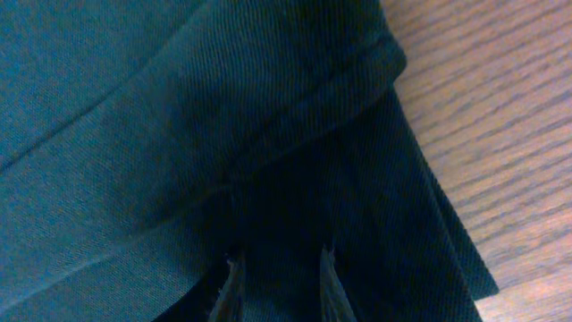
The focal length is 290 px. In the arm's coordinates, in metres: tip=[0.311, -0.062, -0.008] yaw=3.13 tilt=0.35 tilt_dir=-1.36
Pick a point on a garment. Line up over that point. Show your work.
Garment: pixel (206, 131)
Where the gripper would land: (283, 261)
Offset right in the picture ≈ -0.027 m
Offset up in the picture ≈ 0.044 m
Picture right, in the arm's axes = (cos(yaw), sin(yaw)) = (cos(3.13), sin(3.13)) = (-1.000, 0.012)
Picture up, in the arm's axes = (-sin(yaw), cos(yaw)) = (-0.012, -1.000)
Move = offset right × picture right + offset up × picture up = -0.027 × (-1.000, 0.012) + 0.044 × (-0.012, -1.000) = (0.026, -0.044) m
Target = tip + move = (0.311, -0.062) + (0.026, -0.044) = (0.337, -0.106) m
Distance to move = √(0.026² + (-0.044)²) = 0.051 m
Lined up already (within 0.02 m)? 0.051 ≥ 0.02, so no
